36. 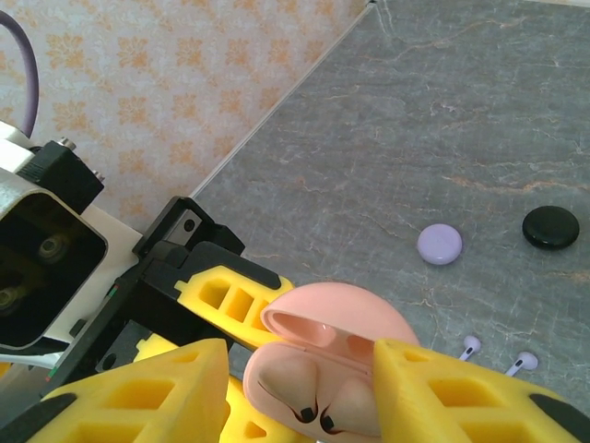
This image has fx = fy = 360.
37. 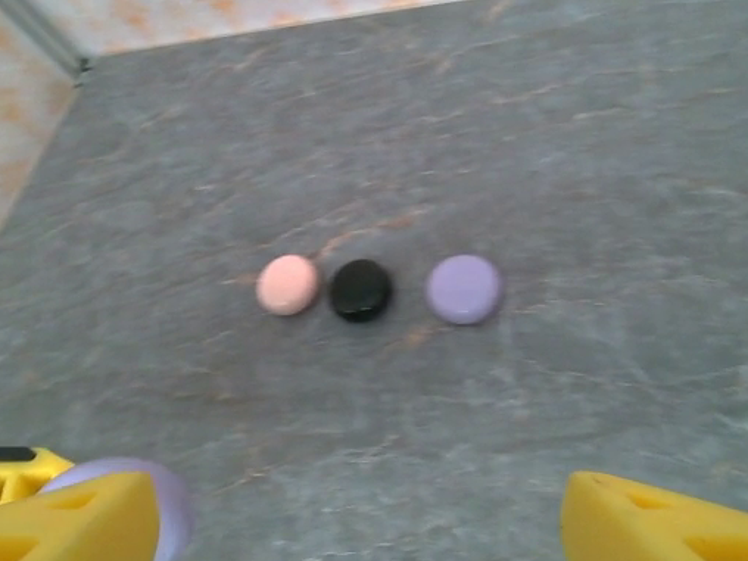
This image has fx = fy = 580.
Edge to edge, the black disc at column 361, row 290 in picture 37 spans 4.8 cm.
